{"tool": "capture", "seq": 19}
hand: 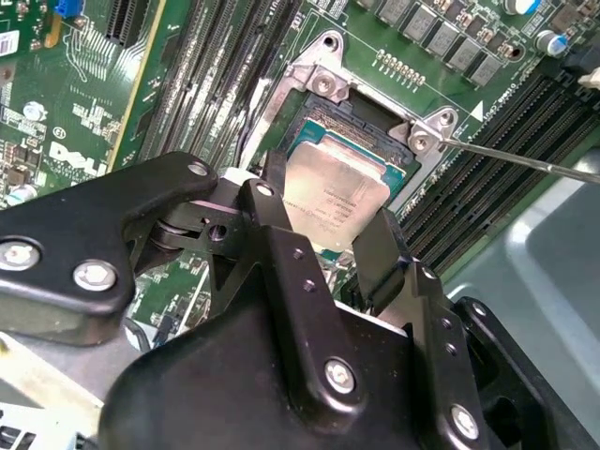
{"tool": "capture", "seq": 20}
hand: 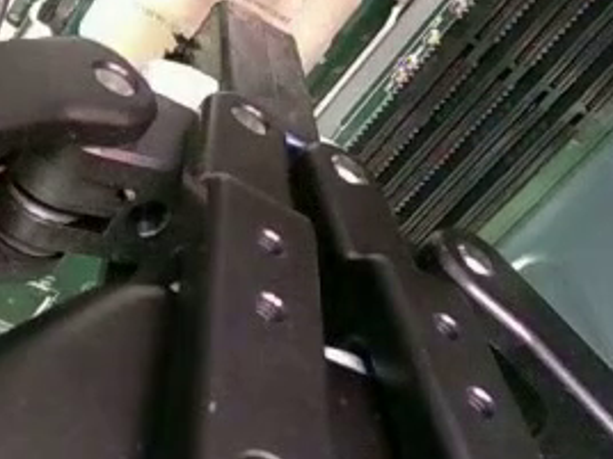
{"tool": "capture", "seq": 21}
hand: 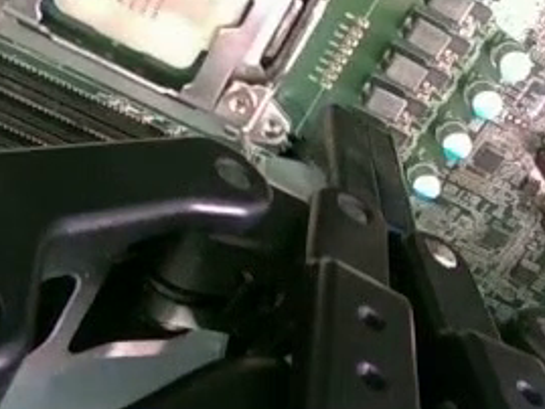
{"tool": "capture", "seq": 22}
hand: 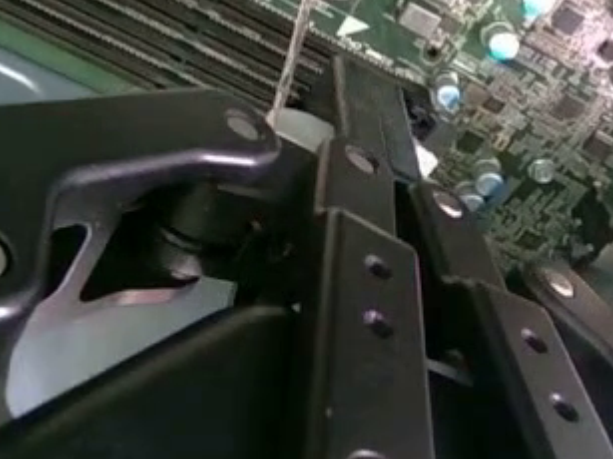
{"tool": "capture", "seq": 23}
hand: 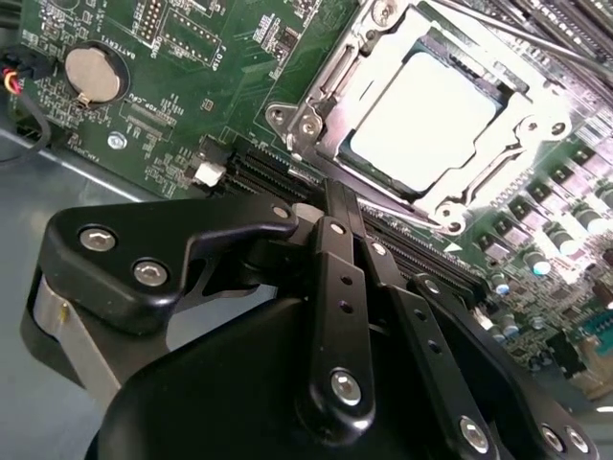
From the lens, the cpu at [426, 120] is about 0.139m away.
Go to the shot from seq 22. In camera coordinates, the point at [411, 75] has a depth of 0.220m.
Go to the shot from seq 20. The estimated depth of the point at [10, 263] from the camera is 0.106m.
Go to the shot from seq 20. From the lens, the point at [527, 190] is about 0.212m away.
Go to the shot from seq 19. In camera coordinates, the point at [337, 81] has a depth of 0.139m.
